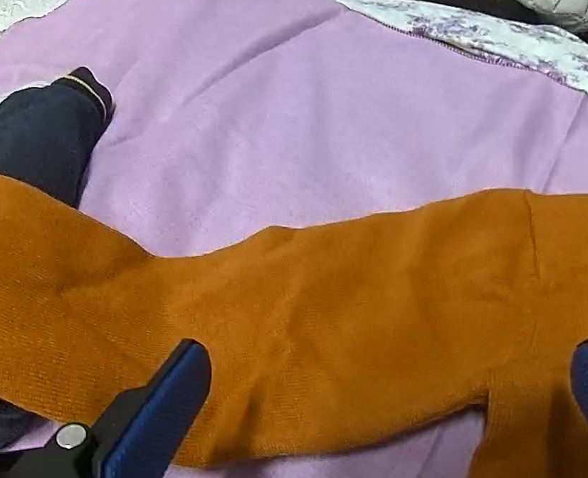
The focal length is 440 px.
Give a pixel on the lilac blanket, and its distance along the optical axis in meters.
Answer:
(268, 125), 0.280 meters

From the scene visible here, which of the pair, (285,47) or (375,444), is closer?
(375,444)

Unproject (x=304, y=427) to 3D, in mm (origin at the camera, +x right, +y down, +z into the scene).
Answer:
(1, 67, 147)

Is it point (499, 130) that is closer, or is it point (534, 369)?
point (534, 369)

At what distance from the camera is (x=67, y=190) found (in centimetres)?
20.7

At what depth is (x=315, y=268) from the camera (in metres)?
0.20

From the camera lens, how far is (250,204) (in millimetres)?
236

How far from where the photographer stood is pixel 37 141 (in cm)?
20.7

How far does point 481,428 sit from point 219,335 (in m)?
0.11

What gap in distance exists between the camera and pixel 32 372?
0.12m

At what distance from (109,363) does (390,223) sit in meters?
0.15

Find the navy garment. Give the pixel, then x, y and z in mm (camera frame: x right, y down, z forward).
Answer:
(33, 139), at (-147, -51, 207)

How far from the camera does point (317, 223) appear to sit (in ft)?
0.74

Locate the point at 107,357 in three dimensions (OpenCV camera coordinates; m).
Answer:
(-0.069, 0.042, 0.145)

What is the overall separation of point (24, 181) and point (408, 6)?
1.328 feet

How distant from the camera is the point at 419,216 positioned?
0.717 ft

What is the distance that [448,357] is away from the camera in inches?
6.48

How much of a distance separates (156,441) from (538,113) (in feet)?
1.02
